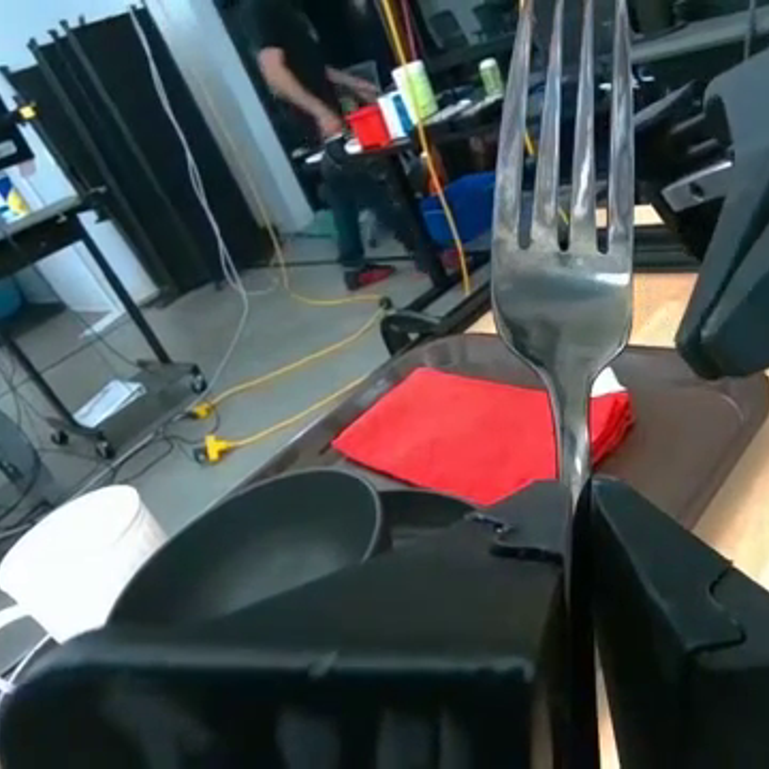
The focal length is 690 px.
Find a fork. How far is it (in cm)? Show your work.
Location: (560, 285)
Opposite edges: (491, 259), (630, 262)
Apparent size = sqrt((630 - 491)^2 + (262 - 259)^2) = 139 px
True size: about 2.1 cm
Depth = focal length * true size / apparent size = 690 * 2.1 / 139 = 10.4 cm
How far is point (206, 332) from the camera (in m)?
4.386
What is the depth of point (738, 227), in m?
0.151
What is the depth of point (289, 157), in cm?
548.5
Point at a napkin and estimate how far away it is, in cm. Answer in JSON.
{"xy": [451, 434], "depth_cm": 53.4}
